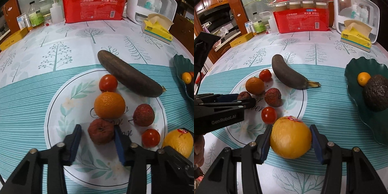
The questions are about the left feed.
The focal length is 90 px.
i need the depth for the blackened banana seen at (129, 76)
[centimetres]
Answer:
The z-distance from the camera to the blackened banana seen at (129, 76) is 13.1cm.
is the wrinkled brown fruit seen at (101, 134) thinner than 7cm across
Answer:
Yes
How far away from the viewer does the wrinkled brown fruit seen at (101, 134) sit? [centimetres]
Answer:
The wrinkled brown fruit seen at (101, 134) sits 10.4cm from the camera.
